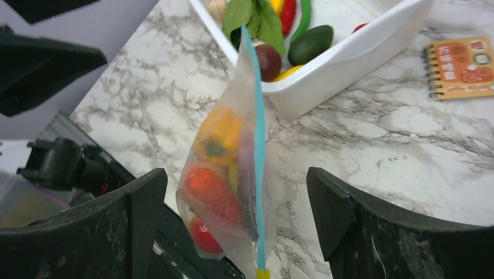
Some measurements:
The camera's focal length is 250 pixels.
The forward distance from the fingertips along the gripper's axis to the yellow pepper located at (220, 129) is 6.1 in.
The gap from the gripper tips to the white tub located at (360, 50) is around 10.3 in.
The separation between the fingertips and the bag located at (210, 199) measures 6.0 in.
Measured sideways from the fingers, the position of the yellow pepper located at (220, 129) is 1.2 in left.
